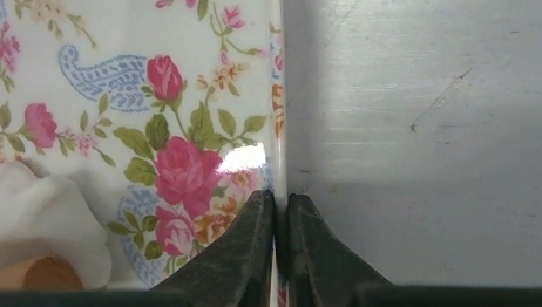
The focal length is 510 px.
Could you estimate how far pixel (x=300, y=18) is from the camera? 13.2cm
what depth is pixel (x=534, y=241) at 12.8cm
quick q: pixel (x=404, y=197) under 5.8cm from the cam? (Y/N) N
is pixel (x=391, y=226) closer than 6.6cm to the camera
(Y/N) N
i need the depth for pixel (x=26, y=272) 14.6cm
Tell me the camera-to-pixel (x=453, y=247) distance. 13.6cm
